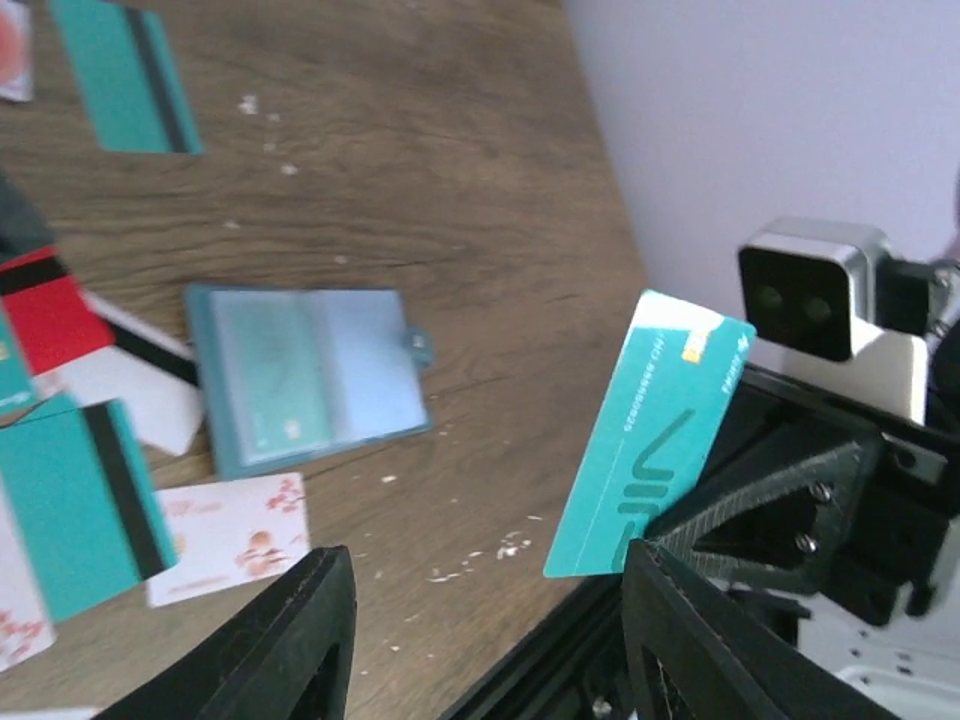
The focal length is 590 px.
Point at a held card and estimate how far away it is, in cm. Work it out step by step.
Pixel: (645, 444)
Opposite edges: (603, 573), (701, 307)
Span in the image = √((701 − 603)² + (573 − 307)²) = 283 px
Physical span ≈ 8.5 cm
Distance from the camera = focal length × physical span ÷ span in the image = 590 × 8.5 ÷ 283 = 17.7 cm
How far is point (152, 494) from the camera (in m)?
0.284
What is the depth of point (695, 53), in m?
0.712
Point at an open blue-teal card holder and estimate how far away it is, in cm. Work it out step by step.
Pixel: (308, 378)
Opposite edges: (301, 290), (331, 454)
Span in the image = √((331 − 301)² + (454 − 290)²) = 167 px
Physical span ≈ 10.2 cm
Distance from the camera = focal length × physical span ÷ span in the image = 590 × 10.2 ÷ 167 = 36.0 cm
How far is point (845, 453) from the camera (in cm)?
19.0
